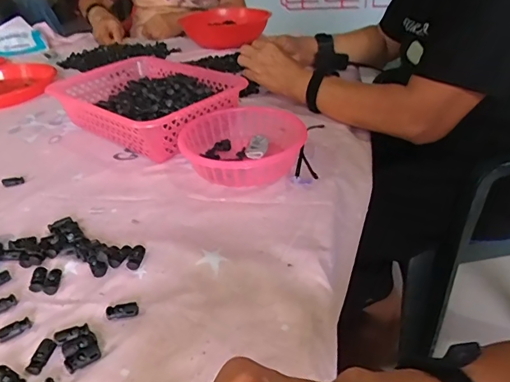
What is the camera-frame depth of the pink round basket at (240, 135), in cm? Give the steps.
Edge pixels: (177, 139), (306, 139)
Physical span across the line of sight ≈ 18.1 cm
Span in the image = 306 - 177 = 129 px
Focal length ≈ 430 px
Distance from the camera = focal length × physical span / span in the image = 430 × 18.1 / 129 = 60.3 cm
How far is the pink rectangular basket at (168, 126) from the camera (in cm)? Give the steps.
Edge pixels: (46, 92), (248, 82)
Physical span across the line of sight ≈ 34.4 cm
Span in the image = √((248 - 46)² + (92 - 82)²) = 202 px
Distance from the camera = focal length × physical span / span in the image = 430 × 34.4 / 202 = 73.2 cm
